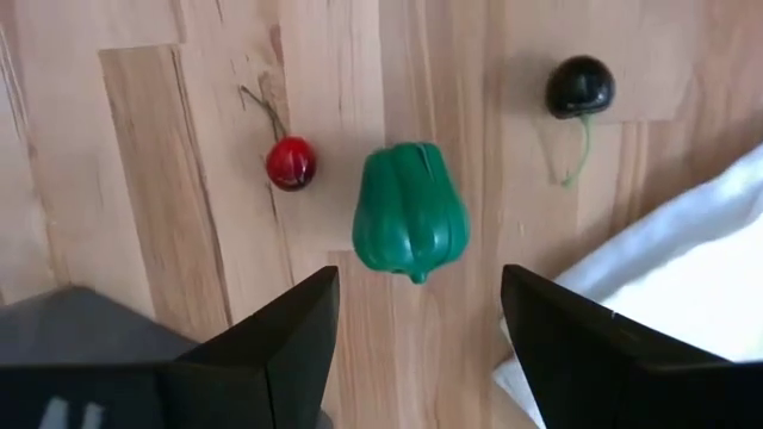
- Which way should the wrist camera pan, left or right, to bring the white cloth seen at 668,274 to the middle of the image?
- Right
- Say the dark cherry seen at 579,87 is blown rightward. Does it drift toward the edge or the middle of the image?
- The edge
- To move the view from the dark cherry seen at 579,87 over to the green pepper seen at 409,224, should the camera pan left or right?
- Left
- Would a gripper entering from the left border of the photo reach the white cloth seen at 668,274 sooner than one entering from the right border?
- No
